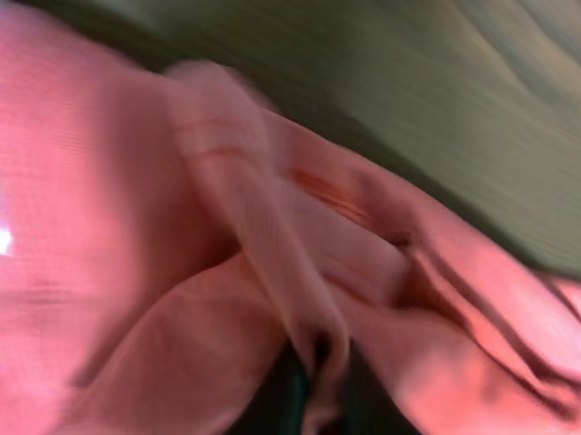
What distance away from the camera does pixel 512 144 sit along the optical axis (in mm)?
158

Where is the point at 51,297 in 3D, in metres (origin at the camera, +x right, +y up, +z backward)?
(-0.077, -0.026, -0.132)

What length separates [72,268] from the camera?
13.1 centimetres

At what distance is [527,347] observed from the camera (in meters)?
0.17

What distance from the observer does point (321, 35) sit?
13.2 cm

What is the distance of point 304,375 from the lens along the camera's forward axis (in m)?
0.08

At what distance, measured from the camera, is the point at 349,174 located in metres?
0.15

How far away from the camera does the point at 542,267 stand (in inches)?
7.15

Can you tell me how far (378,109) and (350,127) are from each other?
0.041 ft

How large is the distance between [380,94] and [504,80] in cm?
5.2

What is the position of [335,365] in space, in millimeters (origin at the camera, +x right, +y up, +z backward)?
(10, -31, -81)

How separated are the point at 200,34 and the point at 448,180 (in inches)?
4.23

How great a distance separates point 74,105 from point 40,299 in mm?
63

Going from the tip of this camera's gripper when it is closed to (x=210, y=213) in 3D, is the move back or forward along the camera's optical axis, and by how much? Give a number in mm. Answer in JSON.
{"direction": "forward", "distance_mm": 33}

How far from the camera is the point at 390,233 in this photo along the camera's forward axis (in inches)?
6.08

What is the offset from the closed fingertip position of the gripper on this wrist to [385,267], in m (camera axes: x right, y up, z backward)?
(0.031, 0.014, -0.057)

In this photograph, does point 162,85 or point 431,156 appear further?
point 431,156

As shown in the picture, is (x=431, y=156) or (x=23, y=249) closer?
(x=23, y=249)

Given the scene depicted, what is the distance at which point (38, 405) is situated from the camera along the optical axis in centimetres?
13.6

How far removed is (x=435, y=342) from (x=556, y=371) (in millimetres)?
77

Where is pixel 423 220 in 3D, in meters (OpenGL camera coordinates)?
(0.053, -0.001, -0.154)

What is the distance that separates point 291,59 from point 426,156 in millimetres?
64

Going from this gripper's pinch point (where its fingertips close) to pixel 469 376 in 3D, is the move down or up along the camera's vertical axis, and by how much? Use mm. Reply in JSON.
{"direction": "down", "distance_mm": 36}

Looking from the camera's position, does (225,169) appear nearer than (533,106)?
Yes

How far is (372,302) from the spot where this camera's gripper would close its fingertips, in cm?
6.2
